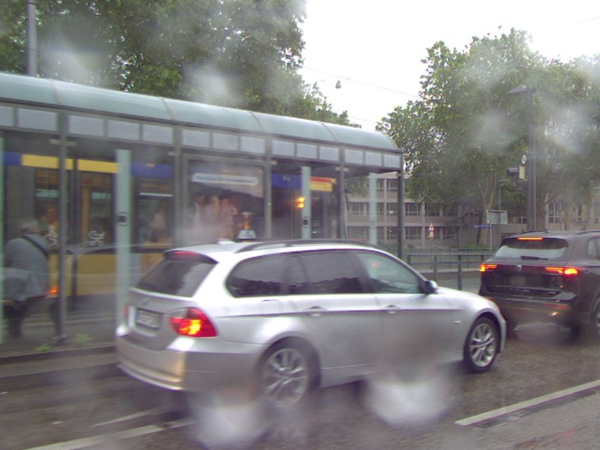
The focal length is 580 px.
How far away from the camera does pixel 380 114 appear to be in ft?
179

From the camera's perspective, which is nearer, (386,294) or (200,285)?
(200,285)

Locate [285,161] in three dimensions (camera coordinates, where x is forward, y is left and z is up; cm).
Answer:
(1045, 25, 109)

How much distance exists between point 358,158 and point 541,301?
3428 mm

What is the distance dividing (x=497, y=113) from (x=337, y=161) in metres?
44.5

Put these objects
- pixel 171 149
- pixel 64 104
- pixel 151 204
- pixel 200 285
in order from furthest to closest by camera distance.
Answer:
1. pixel 151 204
2. pixel 171 149
3. pixel 64 104
4. pixel 200 285

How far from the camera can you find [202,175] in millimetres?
7605

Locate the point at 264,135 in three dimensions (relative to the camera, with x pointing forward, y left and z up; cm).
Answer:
(821, 50, 121)

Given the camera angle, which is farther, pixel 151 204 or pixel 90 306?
pixel 151 204

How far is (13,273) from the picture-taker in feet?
20.8

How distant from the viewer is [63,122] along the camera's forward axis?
655cm

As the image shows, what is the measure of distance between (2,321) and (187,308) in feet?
10.6

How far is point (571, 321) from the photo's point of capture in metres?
8.32

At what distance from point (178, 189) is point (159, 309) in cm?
274

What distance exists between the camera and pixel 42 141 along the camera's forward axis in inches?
302

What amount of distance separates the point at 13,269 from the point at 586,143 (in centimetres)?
5473

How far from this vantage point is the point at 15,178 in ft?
29.1

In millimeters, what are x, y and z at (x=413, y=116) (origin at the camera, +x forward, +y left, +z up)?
(51616, -10150, 9323)

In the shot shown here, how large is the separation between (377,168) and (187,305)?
6.39 metres

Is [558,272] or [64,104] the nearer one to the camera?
[64,104]

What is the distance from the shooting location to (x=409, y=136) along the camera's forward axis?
170 feet

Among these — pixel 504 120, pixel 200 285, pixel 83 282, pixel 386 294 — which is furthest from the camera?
pixel 504 120

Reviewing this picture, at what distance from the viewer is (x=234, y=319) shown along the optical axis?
4664mm
